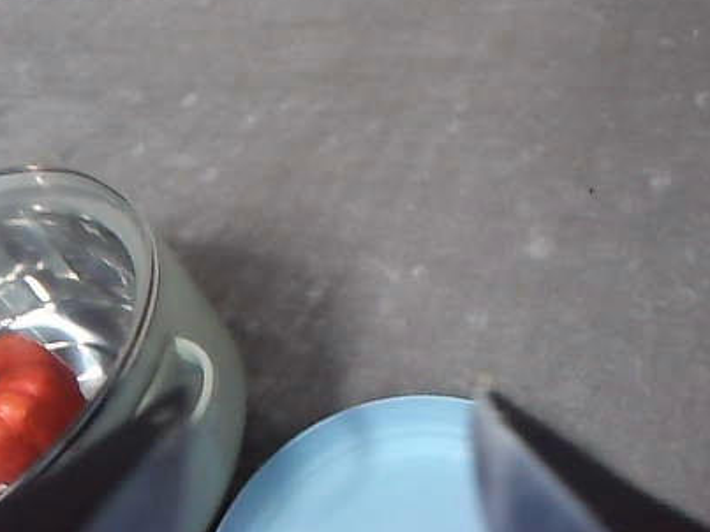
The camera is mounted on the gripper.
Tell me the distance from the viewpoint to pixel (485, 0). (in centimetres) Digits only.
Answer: 69.8
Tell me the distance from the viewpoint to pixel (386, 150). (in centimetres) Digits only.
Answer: 59.7
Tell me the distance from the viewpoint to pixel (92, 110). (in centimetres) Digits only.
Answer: 74.8
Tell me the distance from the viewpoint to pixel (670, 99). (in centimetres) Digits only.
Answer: 55.2
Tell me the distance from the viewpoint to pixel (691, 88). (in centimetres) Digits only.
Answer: 55.3
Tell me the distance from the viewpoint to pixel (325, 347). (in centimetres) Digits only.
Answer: 48.7
